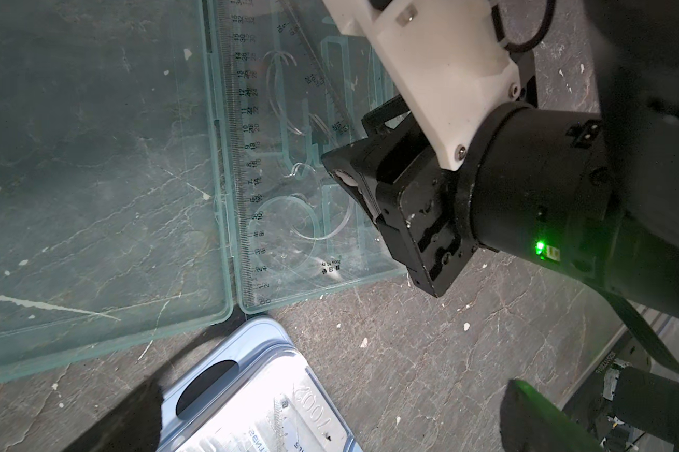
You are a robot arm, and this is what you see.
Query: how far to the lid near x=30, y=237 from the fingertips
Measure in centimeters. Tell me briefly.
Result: 16.6 cm.
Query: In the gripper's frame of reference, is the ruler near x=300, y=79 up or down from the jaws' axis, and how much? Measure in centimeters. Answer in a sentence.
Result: It's 5.6 cm up.
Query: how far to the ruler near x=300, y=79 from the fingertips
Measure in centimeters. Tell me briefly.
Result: 19.2 cm.
